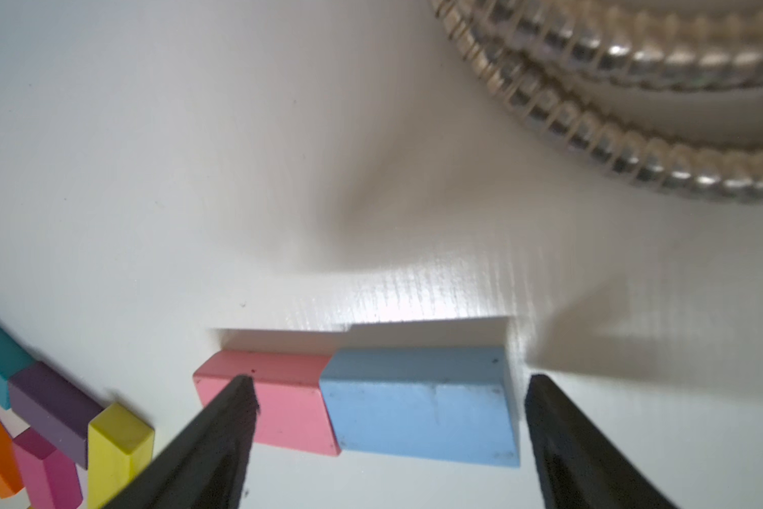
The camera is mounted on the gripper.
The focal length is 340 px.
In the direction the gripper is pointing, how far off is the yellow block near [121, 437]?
around 0.044 meters
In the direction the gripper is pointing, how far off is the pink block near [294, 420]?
around 0.014 meters
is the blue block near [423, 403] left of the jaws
no
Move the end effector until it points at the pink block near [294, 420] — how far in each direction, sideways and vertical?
left by 0.031 meters, down by 0.029 meters
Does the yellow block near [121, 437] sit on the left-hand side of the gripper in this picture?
yes
